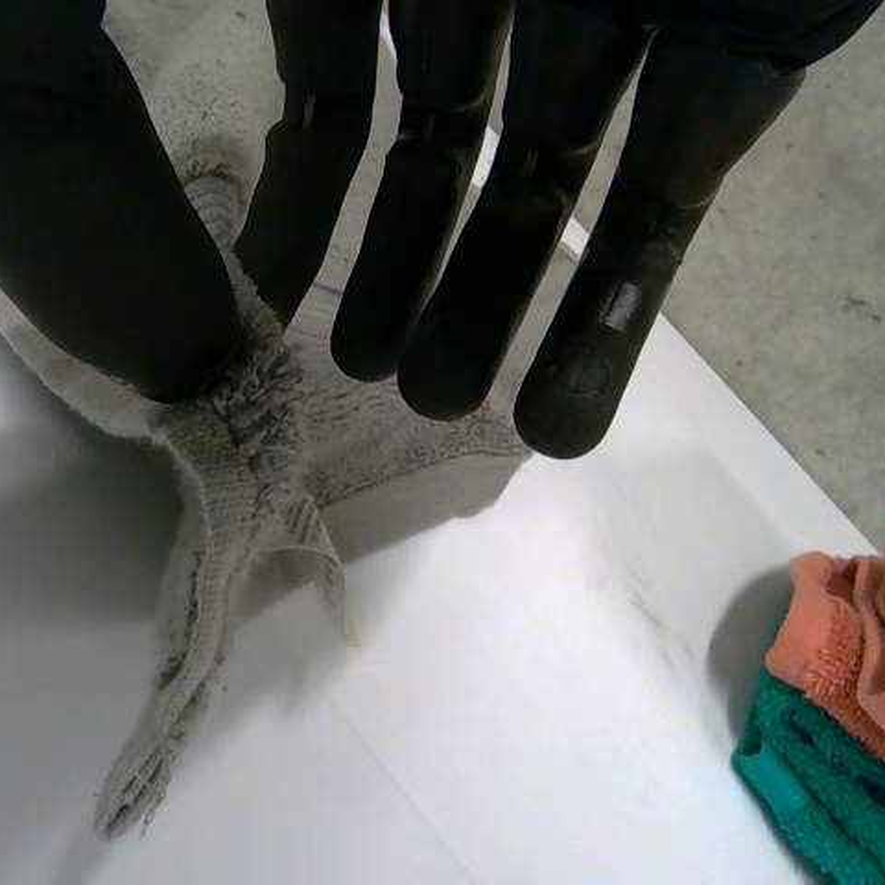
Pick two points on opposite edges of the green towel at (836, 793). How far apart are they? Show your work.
Actual span: about 4.1 cm
Edges: (797, 847), (867, 753)
Span in the image = sqrt((867 - 797)^2 + (847 - 753)^2) = 117 px
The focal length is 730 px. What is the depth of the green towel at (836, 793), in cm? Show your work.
Depth = focal length * actual span / span in the image = 730 * 4.1 / 117 = 25.6 cm
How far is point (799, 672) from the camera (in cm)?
25.2
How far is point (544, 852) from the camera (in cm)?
19.2
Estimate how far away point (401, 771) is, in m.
0.18
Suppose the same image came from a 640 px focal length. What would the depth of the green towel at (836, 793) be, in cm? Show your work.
Depth = focal length * actual span / span in the image = 640 * 4.1 / 117 = 22.4 cm
